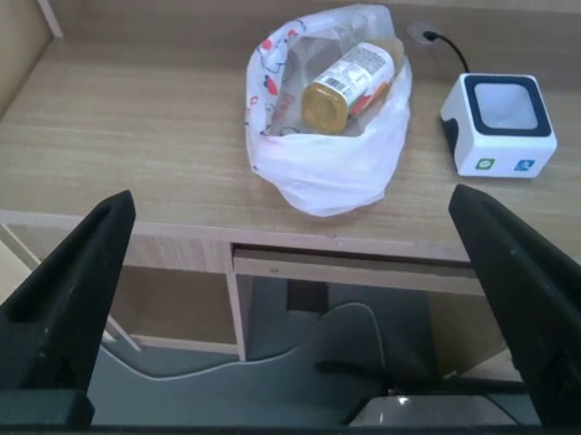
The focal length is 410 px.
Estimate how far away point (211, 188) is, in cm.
48.2
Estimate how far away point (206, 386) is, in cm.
103.7
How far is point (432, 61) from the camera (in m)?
0.62
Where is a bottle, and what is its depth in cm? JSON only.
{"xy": [353, 83], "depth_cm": 49.8}
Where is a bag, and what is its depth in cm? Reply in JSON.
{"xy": [331, 172], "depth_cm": 41.4}
